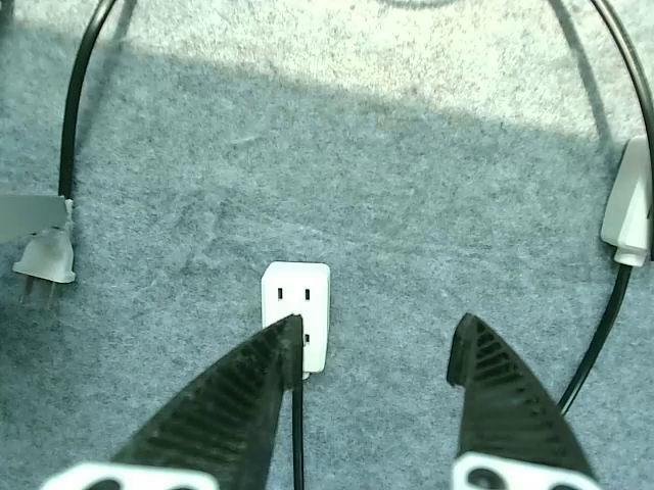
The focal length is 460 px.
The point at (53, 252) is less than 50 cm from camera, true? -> Yes.
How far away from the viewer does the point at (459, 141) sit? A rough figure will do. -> 21 cm.
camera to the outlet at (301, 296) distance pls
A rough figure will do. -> 20 cm.
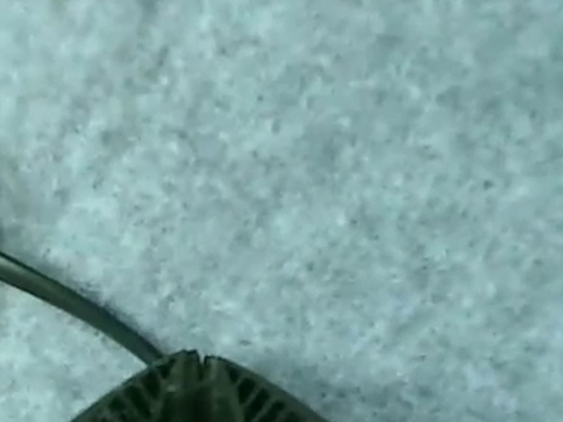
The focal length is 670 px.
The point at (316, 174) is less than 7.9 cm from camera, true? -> No.
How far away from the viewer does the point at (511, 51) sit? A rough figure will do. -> 12 cm.
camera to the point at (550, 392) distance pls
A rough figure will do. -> 12 cm.
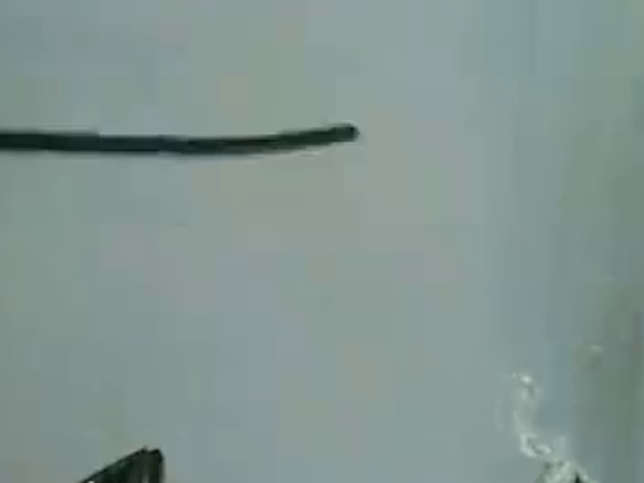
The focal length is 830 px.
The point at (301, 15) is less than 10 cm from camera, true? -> No.
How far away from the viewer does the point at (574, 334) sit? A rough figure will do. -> 26 cm.
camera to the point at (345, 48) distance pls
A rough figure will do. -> 21 cm.
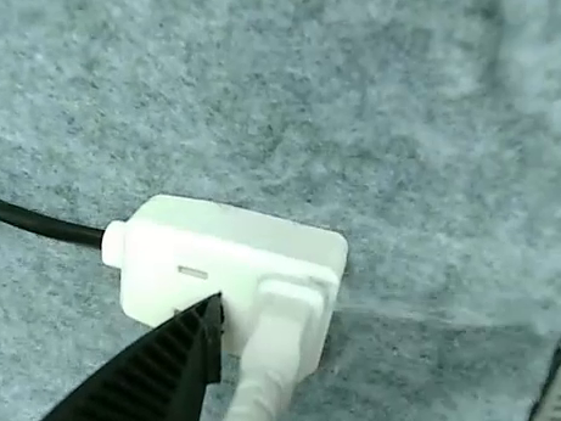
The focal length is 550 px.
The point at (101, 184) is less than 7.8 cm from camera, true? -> No.
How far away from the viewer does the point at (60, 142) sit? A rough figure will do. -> 12 cm.
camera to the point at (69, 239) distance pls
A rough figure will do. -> 12 cm.
